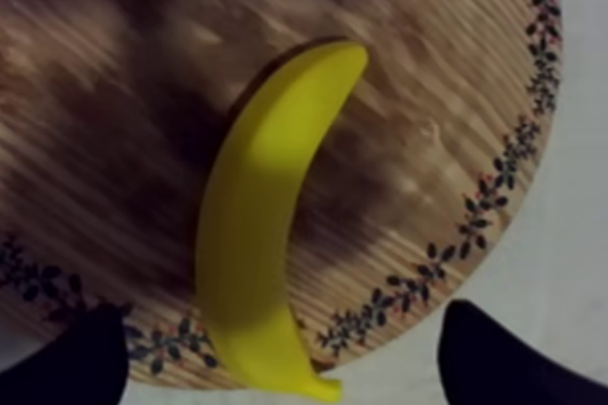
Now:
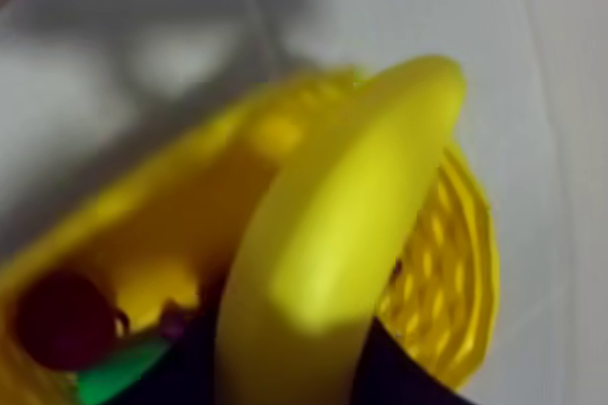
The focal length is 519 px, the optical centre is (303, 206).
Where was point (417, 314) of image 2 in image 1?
out of view
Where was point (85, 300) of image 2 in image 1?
out of view
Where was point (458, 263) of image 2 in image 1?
out of view
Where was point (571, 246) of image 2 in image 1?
out of view
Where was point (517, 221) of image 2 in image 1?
out of view
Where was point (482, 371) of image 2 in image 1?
out of view
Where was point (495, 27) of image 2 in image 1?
out of view
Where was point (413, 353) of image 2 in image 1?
out of view
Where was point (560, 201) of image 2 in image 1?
out of view
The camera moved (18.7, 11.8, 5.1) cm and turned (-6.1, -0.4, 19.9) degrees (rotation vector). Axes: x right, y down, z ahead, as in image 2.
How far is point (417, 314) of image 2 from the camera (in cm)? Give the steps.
Match in image 1: out of view, so can't triangulate
Depth by eye ~ 26.6 cm
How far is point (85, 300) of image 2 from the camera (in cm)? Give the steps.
Match in image 1: out of view, so can't triangulate
Depth by eye ~ 19.1 cm
